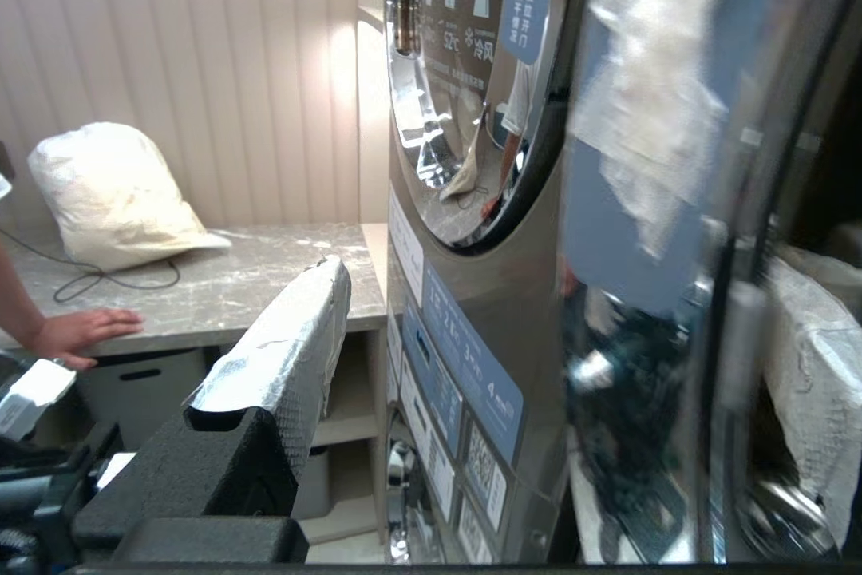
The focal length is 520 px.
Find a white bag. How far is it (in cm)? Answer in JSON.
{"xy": [116, 192], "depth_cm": 114.6}
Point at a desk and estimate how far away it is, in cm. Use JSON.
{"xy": [228, 296], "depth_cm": 118.4}
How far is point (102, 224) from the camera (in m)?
1.13
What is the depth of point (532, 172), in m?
0.42
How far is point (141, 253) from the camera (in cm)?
119.3
